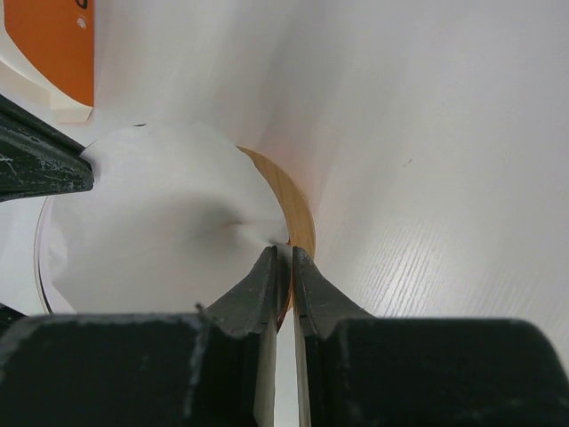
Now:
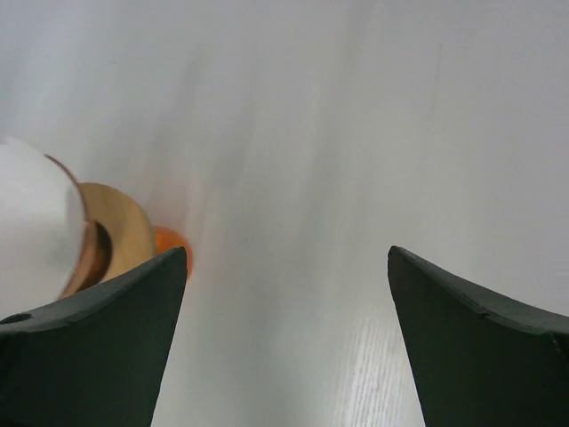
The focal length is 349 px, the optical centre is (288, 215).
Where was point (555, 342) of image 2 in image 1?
on the gripper
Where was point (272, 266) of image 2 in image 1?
[437, 196]
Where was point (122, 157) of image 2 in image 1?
[262, 20]
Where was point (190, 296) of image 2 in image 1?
[333, 213]
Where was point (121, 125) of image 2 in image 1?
out of view
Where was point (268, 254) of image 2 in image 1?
[435, 181]
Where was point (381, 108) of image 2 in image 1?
out of view
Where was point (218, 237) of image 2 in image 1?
[376, 148]
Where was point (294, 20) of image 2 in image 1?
out of view
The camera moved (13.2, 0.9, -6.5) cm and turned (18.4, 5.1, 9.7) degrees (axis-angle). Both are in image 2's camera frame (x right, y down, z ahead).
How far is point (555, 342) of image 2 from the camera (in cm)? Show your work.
Same point in image 1: it moves with the camera, so can't triangulate
Depth ≈ 5.6 cm
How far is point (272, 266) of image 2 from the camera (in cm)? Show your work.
Same point in image 1: (437, 196)
Lens distortion: small
Corrected for the turn = (437, 196) rotated by (-18.4, -5.1, -9.7) degrees = (409, 286)
Shift in x = 409 − 272 = 137 px
Pixels from centre = 409 − 288 = 121 px
Depth = (focal length × move right − pixels from centre × move ahead) ÷ shift = (349 × 13.2 − 121 × (-6.5)) ÷ 137 = (4606.8 − (-786.5)) ÷ 137 = 5393.3 ÷ 137 = 39.4 cm
